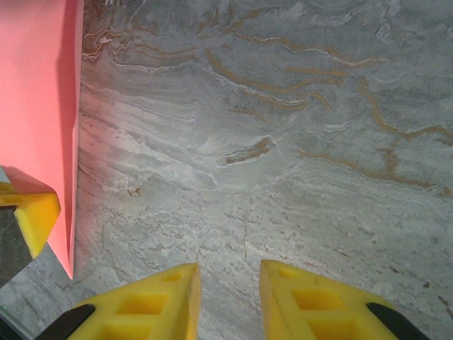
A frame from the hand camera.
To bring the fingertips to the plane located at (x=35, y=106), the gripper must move thirteen centimetres left, three centimetres up and eleven centimetres forward.
